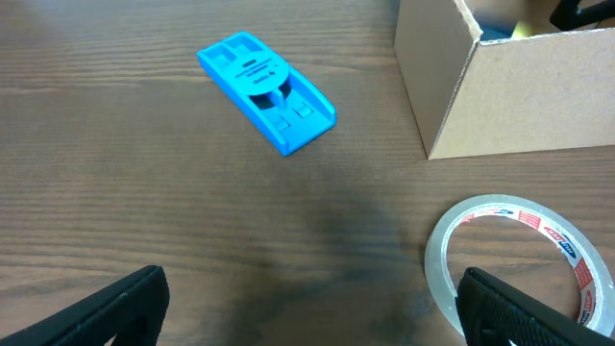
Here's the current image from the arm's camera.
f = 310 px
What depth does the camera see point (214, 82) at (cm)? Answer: around 29.3 cm
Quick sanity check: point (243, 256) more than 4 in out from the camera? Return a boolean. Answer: true
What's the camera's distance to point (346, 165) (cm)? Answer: around 23.0 cm
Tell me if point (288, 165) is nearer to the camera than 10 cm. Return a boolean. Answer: false
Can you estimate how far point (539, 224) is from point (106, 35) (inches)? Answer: around 17.7 in
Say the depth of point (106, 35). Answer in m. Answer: around 0.353 m
